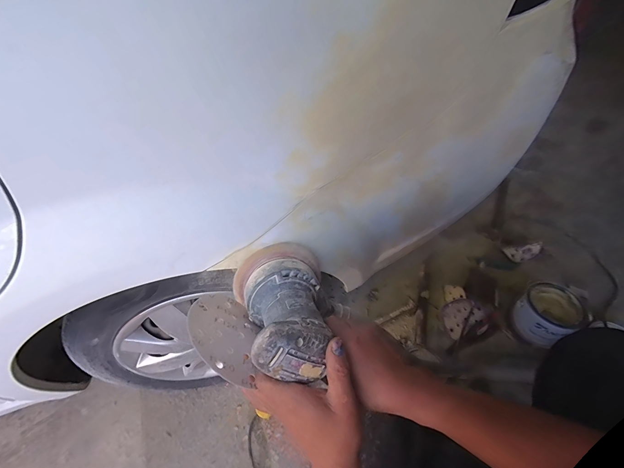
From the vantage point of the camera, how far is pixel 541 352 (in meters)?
0.86

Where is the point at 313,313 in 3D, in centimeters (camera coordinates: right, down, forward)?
(0.2, 10.0, 36.7)

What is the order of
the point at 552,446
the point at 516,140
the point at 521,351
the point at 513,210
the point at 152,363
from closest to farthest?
1. the point at 552,446
2. the point at 516,140
3. the point at 152,363
4. the point at 521,351
5. the point at 513,210

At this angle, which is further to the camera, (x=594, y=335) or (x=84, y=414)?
(x=84, y=414)

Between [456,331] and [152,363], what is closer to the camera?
[152,363]

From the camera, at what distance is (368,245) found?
0.62m

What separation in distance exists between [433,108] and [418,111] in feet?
0.08

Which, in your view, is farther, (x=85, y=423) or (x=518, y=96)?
(x=85, y=423)

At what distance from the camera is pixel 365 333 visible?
1.214 ft

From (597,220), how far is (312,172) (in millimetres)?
1310

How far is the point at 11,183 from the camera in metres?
0.30

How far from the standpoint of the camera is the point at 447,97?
0.49m

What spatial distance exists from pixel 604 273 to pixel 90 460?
1.72m

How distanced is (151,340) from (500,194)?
4.573ft

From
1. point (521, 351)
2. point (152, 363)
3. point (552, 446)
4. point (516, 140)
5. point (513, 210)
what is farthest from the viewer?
point (513, 210)

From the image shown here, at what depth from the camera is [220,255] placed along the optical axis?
1.416ft

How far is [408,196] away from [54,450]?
124.4cm

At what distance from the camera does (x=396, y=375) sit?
0.34 metres

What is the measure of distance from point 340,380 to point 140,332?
0.49 meters

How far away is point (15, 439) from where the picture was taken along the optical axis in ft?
3.02

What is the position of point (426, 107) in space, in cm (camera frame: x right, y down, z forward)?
(19.6, -21.5, 50.6)

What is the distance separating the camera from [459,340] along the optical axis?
2.885ft

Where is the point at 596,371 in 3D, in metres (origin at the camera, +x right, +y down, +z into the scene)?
(0.453, 0.219, 0.473)
